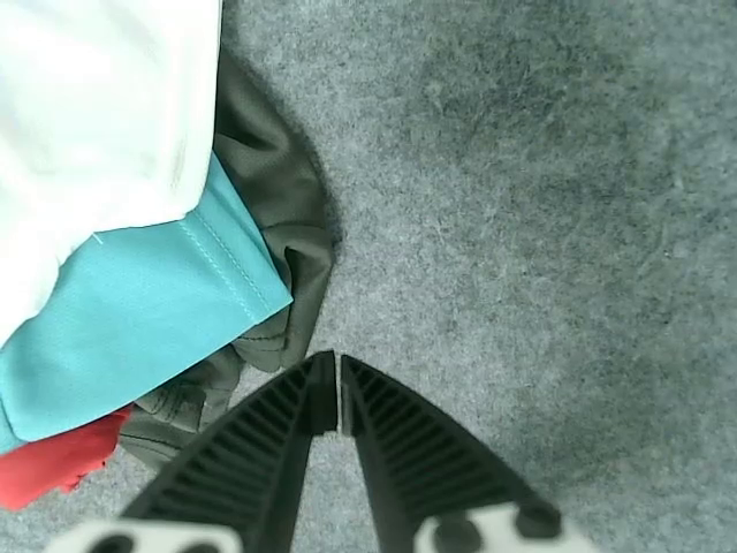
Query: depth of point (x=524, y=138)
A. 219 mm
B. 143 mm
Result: A
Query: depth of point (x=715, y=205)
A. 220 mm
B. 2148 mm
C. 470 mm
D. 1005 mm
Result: A
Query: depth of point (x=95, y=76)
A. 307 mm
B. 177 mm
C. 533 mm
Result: B
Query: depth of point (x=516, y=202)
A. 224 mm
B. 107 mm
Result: A
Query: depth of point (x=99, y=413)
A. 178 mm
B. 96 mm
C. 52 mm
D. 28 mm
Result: A
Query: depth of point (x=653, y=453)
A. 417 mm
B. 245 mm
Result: B
